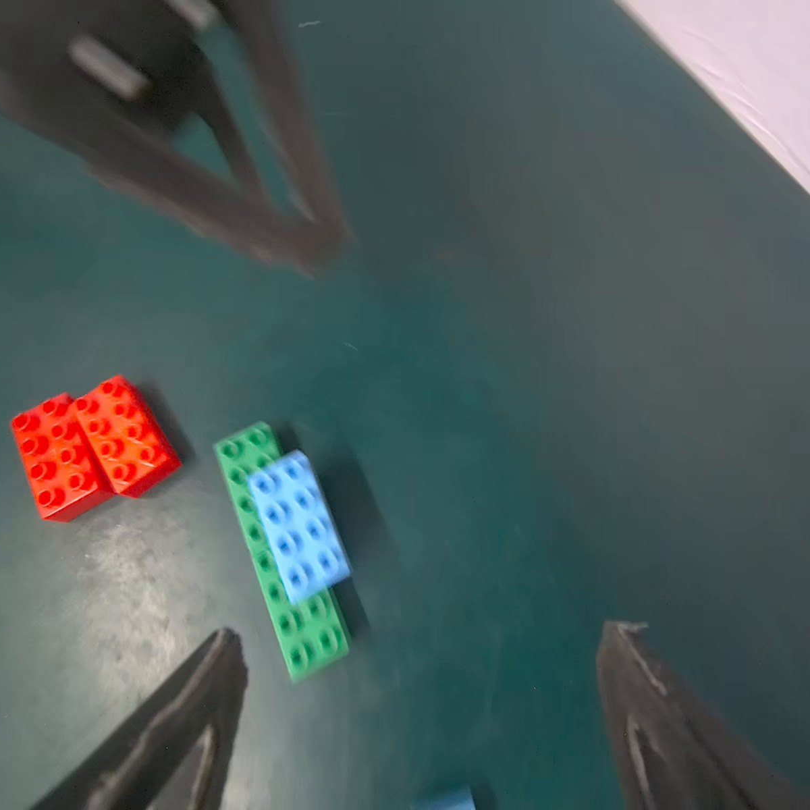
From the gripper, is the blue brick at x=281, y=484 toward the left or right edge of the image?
left
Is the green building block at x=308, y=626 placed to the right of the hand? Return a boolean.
False
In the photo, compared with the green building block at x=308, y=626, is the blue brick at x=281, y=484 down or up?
up
